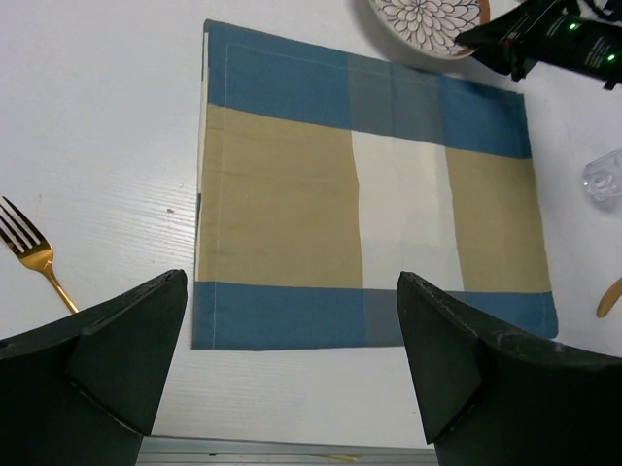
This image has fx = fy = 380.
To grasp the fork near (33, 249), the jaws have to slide left.
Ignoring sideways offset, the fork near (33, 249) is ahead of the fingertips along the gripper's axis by 12 cm.
